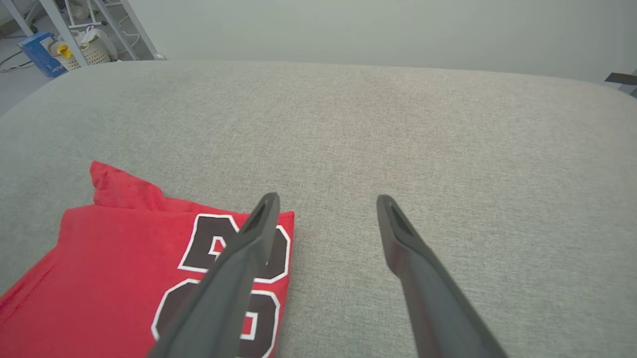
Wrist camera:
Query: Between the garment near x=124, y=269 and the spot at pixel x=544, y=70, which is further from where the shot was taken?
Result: The spot at pixel x=544, y=70 is further away.
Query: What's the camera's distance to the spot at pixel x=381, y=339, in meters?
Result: I'd say 0.159 meters.
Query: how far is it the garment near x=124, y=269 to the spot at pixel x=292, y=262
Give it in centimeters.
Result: That's roughly 12.9 centimeters.
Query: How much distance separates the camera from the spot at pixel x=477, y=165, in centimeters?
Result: Estimated at 22.9 centimeters.
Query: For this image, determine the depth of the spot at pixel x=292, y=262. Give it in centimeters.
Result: Close to 18.8 centimeters.
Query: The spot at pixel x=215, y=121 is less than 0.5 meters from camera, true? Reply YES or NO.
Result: YES.
